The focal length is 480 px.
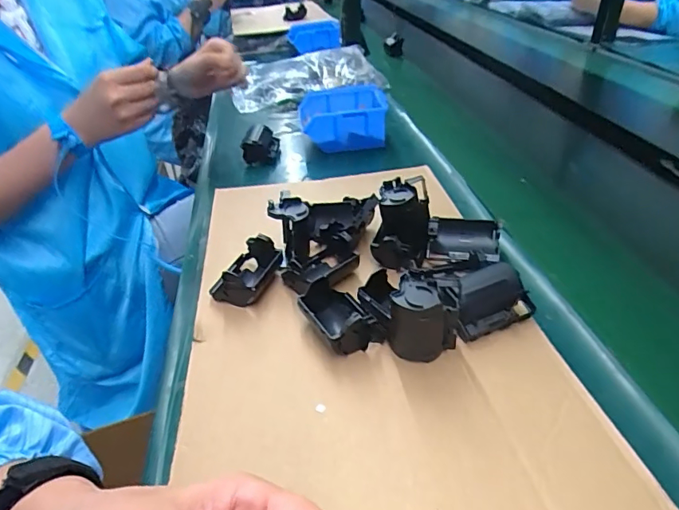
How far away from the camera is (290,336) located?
424 mm

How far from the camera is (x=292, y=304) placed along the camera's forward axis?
0.456m

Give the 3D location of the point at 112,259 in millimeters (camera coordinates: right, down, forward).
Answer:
(-349, 7, 736)

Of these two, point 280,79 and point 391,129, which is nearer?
point 391,129

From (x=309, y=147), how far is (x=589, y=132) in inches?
20.17

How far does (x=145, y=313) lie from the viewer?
0.763 meters

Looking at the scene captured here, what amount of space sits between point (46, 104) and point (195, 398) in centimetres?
50.8

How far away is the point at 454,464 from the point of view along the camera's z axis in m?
0.310

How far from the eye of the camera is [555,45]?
1.465m

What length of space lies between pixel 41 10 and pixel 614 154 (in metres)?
0.927

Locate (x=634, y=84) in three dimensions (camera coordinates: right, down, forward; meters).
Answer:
(0.665, -0.385, 1.071)

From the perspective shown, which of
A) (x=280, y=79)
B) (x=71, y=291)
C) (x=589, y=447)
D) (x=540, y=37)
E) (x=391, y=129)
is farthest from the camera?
(x=540, y=37)

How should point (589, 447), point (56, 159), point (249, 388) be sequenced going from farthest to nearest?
point (56, 159) → point (249, 388) → point (589, 447)

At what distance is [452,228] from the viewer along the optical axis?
51.4 centimetres

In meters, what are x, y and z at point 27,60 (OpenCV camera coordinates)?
(-0.413, -0.258, 0.636)

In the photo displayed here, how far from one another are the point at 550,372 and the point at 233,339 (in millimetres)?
266

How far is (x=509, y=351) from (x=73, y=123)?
23.01 inches

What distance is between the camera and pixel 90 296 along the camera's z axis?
2.455ft

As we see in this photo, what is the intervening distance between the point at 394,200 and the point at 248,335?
19.2cm

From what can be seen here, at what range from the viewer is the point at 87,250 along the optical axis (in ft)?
2.293

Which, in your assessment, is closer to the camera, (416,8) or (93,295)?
(93,295)

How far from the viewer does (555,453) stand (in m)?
0.311

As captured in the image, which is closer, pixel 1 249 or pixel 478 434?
pixel 478 434
